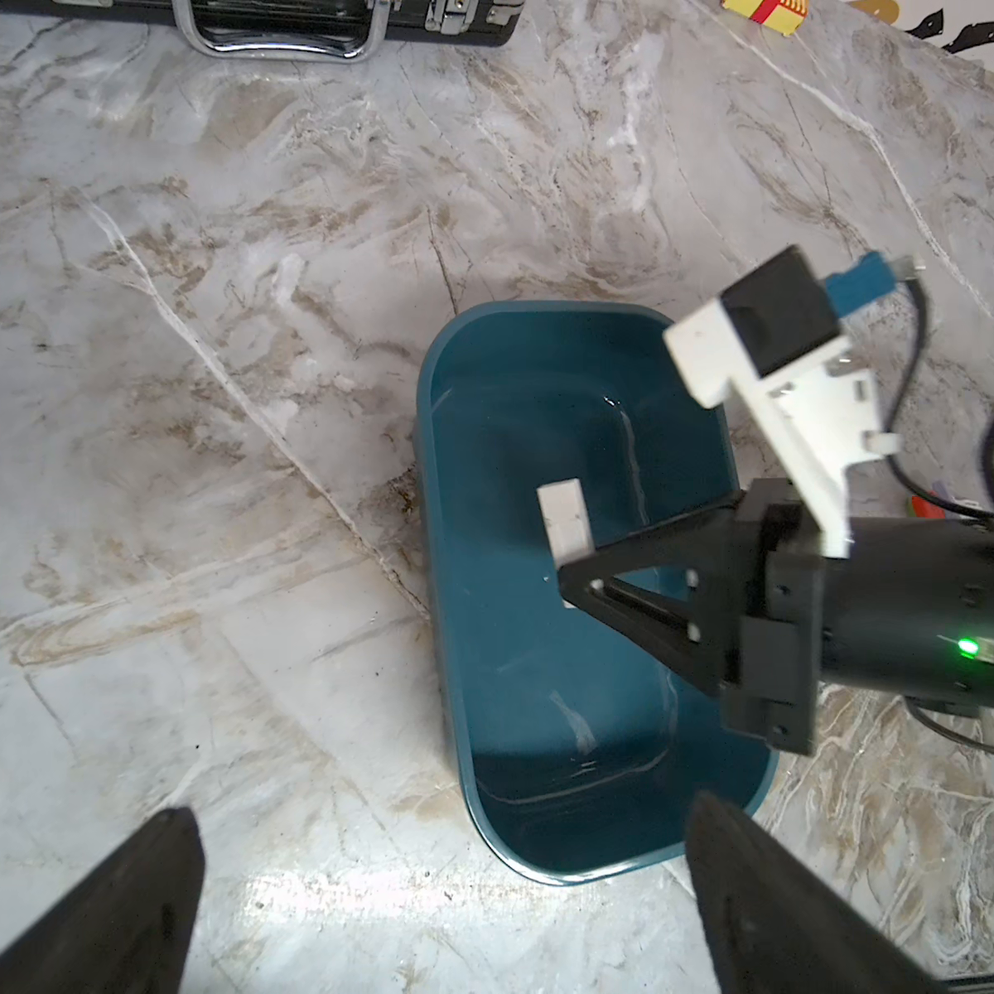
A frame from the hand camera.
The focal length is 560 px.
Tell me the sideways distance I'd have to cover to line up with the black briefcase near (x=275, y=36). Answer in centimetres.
Left: 9.6 centimetres.
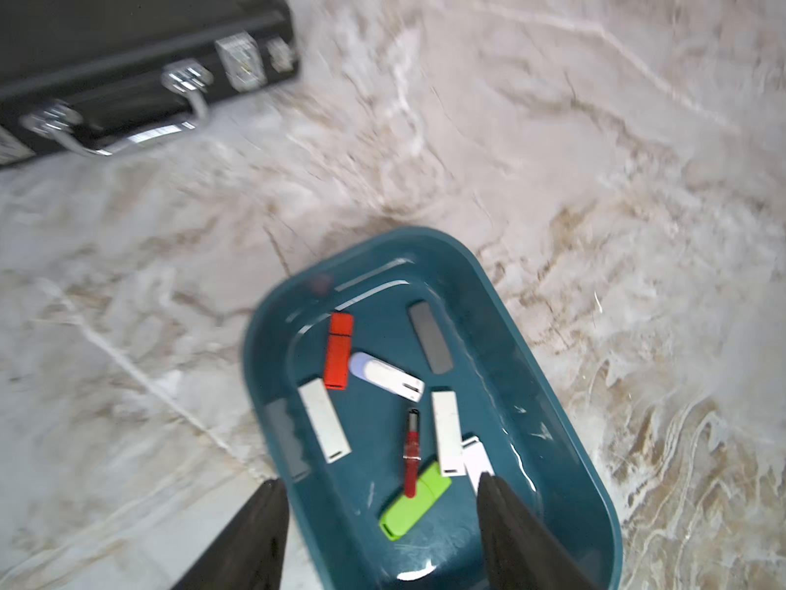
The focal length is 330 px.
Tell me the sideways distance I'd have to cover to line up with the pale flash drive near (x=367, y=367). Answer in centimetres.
Left: 1.3 centimetres.
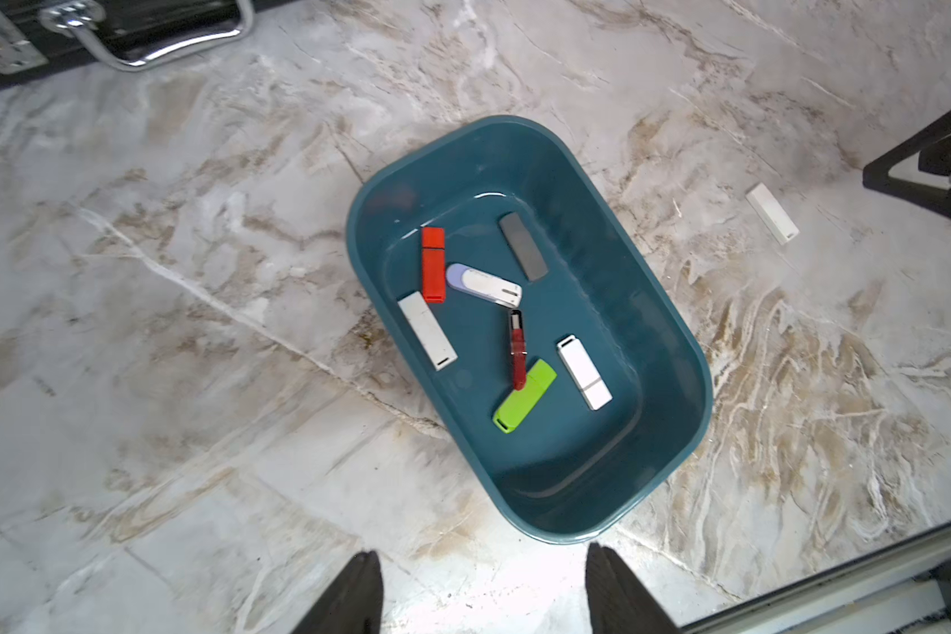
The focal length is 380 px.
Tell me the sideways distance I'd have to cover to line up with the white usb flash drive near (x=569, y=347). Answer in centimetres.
Right: 6.4 centimetres.
